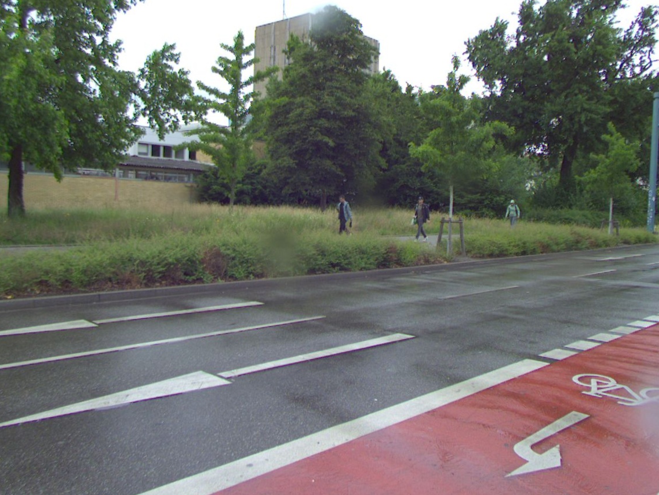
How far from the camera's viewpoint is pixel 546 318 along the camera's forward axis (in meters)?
8.62

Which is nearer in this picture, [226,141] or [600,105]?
[226,141]

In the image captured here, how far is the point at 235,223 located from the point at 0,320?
521 inches

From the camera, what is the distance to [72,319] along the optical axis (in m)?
9.20

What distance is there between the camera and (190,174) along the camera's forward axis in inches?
1384

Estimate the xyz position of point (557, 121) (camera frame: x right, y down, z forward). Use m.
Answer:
(16.08, -8.61, 41.72)

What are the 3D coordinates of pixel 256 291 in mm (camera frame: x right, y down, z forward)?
(-1450, 832, 11331)

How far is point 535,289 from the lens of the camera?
38.9 feet

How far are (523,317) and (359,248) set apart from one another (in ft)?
19.3

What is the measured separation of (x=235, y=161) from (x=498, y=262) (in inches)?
469

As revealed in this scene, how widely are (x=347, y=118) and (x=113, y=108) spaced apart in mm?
16808

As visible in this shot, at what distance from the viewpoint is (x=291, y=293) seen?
10.3 metres

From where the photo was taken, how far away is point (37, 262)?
8.75 meters

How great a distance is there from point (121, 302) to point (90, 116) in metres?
11.1

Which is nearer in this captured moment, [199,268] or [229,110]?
[199,268]

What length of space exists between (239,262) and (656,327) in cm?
706

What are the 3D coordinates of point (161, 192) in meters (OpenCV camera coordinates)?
(-10.04, -3.13, 33.60)

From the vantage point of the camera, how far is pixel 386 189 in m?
39.5

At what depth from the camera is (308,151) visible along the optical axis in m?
33.1

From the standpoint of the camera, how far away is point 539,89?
43.5m

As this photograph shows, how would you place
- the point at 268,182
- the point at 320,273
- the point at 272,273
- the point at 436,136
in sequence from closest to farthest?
the point at 272,273, the point at 320,273, the point at 436,136, the point at 268,182

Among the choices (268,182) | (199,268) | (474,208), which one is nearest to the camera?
(199,268)

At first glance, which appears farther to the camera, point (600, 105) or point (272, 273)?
point (600, 105)
